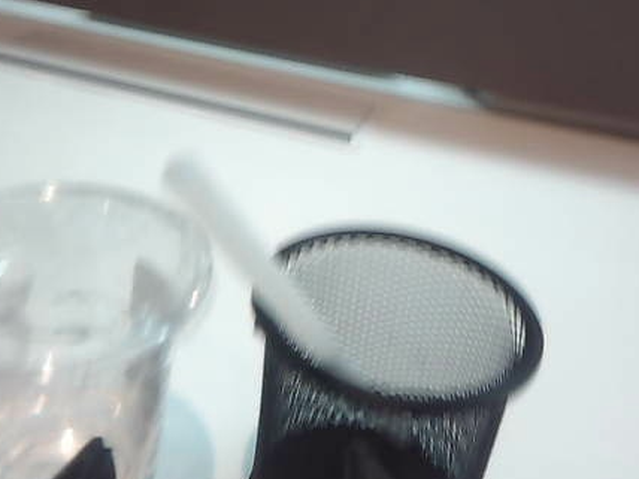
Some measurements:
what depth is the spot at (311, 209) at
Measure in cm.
Approx. 46.1 centimeters.
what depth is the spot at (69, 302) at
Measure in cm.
Approx. 18.0 centimeters.
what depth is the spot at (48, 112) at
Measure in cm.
Approx. 54.7 centimeters.
